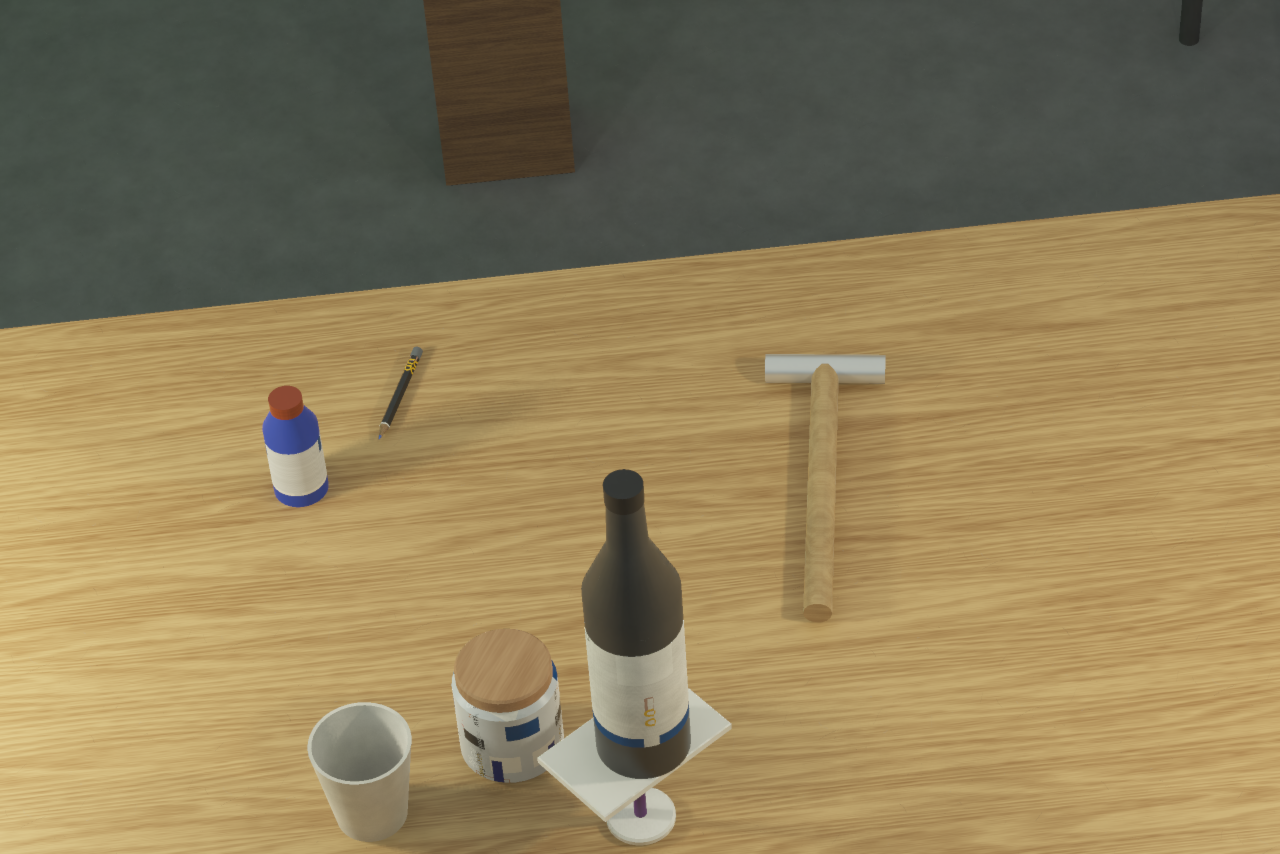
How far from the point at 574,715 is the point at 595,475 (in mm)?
277

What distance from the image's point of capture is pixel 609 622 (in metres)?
2.441

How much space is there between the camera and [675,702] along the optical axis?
8.277 feet

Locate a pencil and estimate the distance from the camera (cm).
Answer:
(400, 390), 301.8 cm

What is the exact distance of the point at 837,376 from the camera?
2990mm

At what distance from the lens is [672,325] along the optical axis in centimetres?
307.3

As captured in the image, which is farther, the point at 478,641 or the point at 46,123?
the point at 46,123

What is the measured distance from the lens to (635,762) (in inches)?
100.66

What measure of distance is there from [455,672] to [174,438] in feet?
1.590

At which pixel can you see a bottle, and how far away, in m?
(294, 449), 2.881 m

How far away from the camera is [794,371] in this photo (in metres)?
2.993

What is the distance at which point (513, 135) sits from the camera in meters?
4.338

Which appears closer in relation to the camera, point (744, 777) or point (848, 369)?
point (744, 777)

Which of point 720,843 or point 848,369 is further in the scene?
point 848,369

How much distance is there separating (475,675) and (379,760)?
116 millimetres

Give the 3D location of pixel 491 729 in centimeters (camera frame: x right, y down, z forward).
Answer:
(-12.1, 24.6, 265.0)

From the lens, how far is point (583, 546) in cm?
288.4

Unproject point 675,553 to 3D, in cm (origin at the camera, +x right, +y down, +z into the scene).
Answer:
(3.1, 11.1, 287.3)

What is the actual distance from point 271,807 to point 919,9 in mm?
2221
